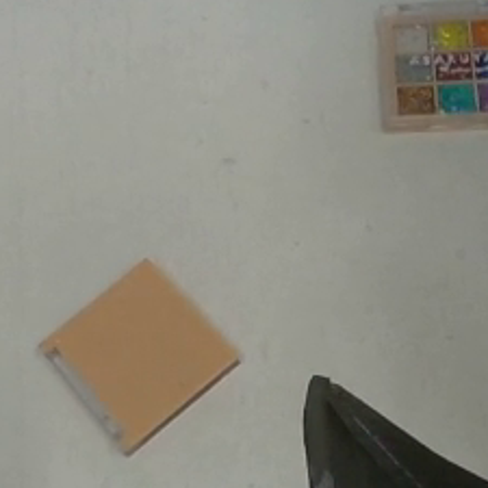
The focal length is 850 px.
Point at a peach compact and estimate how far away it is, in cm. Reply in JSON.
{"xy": [137, 354], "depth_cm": 39.4}
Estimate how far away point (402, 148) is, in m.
0.418
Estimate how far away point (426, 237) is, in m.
0.398
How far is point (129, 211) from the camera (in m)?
0.431
